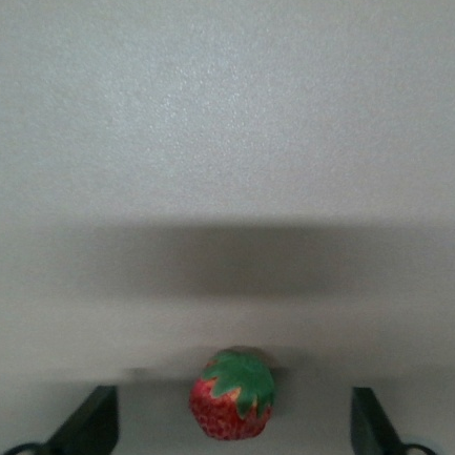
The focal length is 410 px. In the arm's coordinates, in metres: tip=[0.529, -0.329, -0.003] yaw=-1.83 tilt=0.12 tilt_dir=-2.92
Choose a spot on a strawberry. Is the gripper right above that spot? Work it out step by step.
Strawberry: at (232, 393)
Where the gripper would land: (235, 397)
Gap right in the picture: about 0.000 m
Gap up in the picture: about 0.015 m
Picture right, in the arm's axes = (cos(yaw), sin(yaw)) = (cos(-1.83), sin(-1.83)) = (-0.256, -0.967)
Picture up, in the arm's axes = (-sin(yaw), cos(yaw)) = (0.967, -0.256)
Move = gap right * picture right + gap up * picture up = 0.000 * (-0.256, -0.967) + 0.015 * (0.967, -0.256) = (0.015, -0.004) m
New position = tip + move = (0.529, -0.329) + (0.015, -0.004) = (0.544, -0.333) m
Distance to move = sqrt(0.015^2 + (-0.004)^2) = 0.016 m
Lined up (within 0.02 m)? 0.016 < 0.02, so yes
